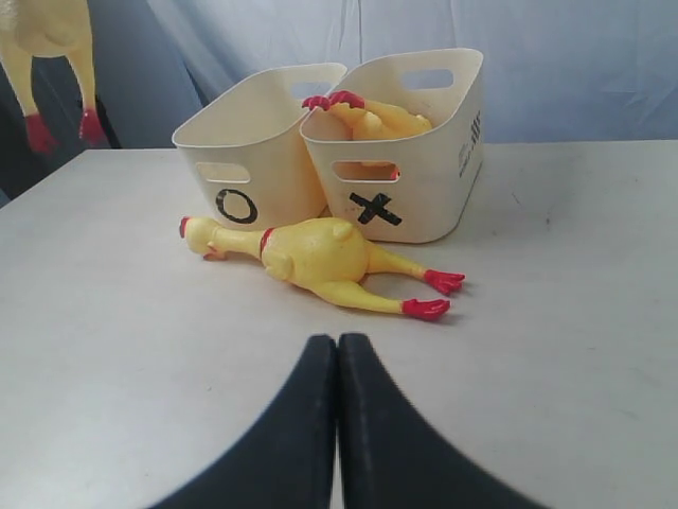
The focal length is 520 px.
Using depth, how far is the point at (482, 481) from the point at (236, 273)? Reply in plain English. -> The direct distance between the point at (482, 481) and the point at (236, 273) works out to 0.604 metres.
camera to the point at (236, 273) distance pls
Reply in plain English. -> From where the picture was taken, the point at (236, 273) is about 0.651 metres away.
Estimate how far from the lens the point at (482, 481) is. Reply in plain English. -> The camera's distance to the point at (482, 481) comes out to 0.064 metres.
